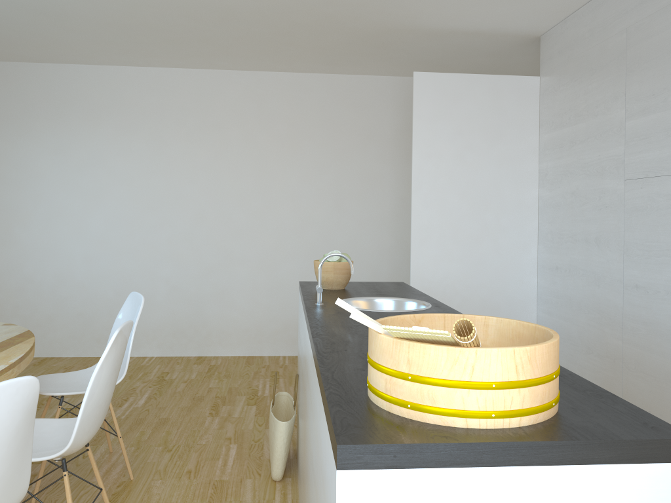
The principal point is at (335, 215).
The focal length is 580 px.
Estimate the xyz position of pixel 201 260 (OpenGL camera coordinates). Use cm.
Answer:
(-126, -43, -545)

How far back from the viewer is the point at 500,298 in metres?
4.30

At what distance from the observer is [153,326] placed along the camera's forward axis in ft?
17.7

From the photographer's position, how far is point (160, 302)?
541cm

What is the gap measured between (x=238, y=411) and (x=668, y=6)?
3.46 metres

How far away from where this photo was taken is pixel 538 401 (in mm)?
1024

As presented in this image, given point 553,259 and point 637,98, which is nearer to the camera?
point 637,98

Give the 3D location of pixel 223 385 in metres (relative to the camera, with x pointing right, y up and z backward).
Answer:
(-0.87, -1.33, -4.51)

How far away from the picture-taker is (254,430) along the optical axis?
11.7 feet

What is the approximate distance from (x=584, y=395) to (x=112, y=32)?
4.28 m

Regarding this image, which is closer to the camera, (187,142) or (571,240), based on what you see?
(571,240)

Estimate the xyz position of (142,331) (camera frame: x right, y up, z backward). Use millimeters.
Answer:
(-1795, -1087, -5395)

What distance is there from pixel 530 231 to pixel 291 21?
7.62 feet

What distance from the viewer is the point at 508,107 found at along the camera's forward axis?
432cm

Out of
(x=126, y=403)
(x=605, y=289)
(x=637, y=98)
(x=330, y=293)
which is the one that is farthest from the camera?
(x=126, y=403)

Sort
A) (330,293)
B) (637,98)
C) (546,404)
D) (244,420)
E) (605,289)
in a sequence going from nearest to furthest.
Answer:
(546,404) < (330,293) < (637,98) < (605,289) < (244,420)

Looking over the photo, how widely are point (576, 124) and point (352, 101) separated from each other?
92.3 inches

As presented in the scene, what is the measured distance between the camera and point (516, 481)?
3.07 ft

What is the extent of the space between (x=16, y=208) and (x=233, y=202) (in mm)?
1969

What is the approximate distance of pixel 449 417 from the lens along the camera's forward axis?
3.28ft

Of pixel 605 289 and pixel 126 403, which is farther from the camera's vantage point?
pixel 126 403

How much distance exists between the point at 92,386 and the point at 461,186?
299 centimetres

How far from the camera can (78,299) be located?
5350 millimetres
